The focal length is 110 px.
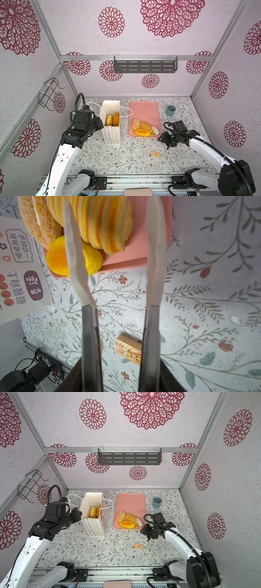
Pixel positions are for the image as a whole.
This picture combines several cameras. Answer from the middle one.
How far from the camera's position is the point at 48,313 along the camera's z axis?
1.078ft

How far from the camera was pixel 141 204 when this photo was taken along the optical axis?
12.8 cm

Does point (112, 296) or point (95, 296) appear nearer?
point (112, 296)

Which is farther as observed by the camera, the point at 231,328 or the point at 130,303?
the point at 130,303

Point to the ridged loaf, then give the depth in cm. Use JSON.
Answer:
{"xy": [100, 221], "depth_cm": 11.4}

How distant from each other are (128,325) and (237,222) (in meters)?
0.168

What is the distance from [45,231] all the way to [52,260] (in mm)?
46

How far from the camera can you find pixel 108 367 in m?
0.247

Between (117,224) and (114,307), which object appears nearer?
(117,224)

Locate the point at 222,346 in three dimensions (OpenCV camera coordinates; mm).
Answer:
(101, 54, 133)

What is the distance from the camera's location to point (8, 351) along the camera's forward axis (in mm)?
524

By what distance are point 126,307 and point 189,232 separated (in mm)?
123

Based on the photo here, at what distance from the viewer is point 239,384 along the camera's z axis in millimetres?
136

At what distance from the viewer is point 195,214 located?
11.2 cm

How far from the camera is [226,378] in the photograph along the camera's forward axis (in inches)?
5.53

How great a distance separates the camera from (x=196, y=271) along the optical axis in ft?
0.409

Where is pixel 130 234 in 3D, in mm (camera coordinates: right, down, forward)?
(-1, -73, 143)

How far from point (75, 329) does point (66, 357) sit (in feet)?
0.488
